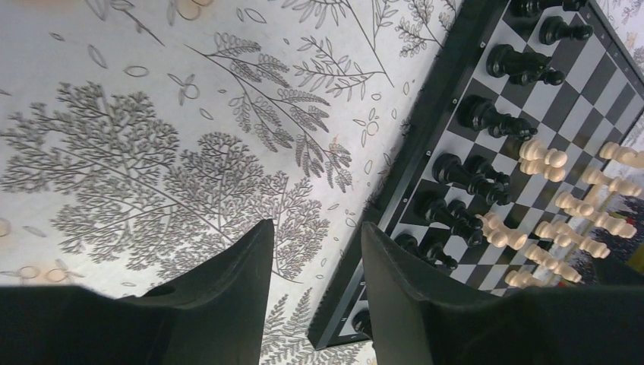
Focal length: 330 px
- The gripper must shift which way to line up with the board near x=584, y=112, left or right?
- Pretty sure it's right.
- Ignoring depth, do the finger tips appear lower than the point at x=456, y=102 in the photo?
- Yes.
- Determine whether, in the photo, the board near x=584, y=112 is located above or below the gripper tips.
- The board near x=584, y=112 appears above the gripper tips in the photo.
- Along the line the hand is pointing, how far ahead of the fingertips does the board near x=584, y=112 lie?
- 132mm or so.
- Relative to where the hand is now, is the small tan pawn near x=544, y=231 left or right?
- For the small tan pawn near x=544, y=231, it's right.
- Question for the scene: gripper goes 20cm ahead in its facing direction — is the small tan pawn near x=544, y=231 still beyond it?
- No
